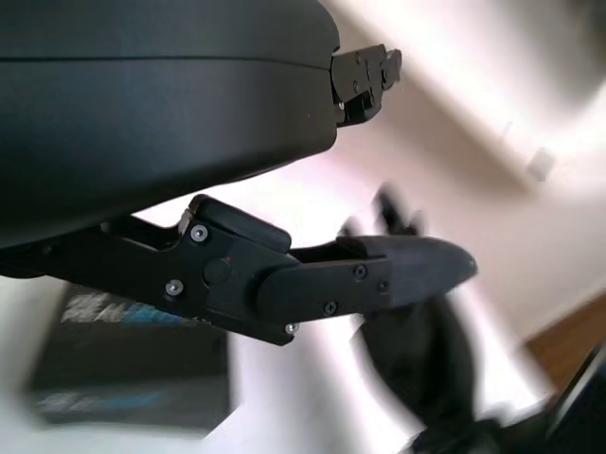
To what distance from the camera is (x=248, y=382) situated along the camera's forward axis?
26.7 centimetres

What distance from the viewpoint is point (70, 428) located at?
0.632 ft

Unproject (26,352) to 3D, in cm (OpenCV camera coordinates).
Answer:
(-14.9, 7.0, 19.9)

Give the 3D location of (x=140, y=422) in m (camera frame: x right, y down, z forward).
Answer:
(-0.092, 0.113, 0.209)

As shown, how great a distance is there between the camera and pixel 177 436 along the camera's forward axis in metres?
0.221

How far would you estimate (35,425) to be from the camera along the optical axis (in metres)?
0.185

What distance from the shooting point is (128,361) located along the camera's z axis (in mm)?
194

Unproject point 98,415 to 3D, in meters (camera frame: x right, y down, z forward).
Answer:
(-0.109, 0.103, 0.197)

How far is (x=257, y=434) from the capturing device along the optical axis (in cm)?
24.5

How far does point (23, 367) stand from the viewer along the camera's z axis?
0.637ft

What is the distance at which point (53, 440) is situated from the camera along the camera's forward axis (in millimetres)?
186

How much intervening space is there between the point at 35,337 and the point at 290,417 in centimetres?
17.3

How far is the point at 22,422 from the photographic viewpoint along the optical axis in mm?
183
